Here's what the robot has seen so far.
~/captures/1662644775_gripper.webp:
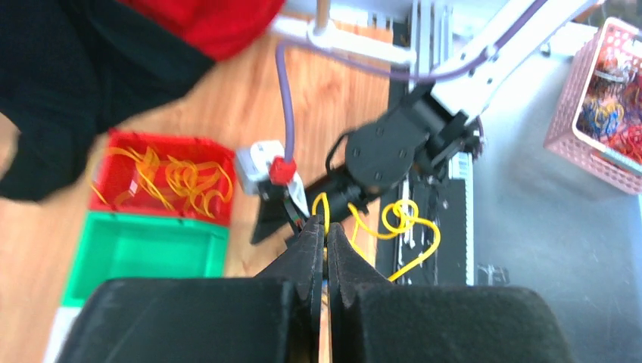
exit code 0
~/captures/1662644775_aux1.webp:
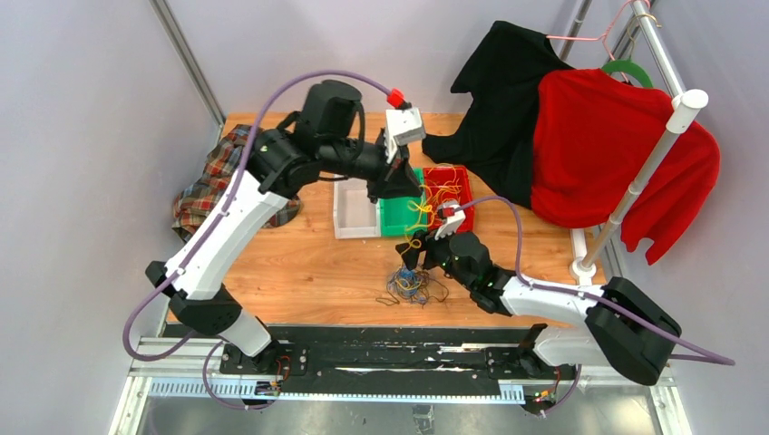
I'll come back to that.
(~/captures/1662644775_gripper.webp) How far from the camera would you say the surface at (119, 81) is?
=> The depth is 53.7 cm.
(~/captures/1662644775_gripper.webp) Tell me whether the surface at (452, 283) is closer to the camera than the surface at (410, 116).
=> No
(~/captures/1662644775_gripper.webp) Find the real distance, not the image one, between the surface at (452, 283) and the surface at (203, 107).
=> Somewhere around 52.1 cm.
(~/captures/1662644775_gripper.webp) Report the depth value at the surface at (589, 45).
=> Maybe 65.6 cm.
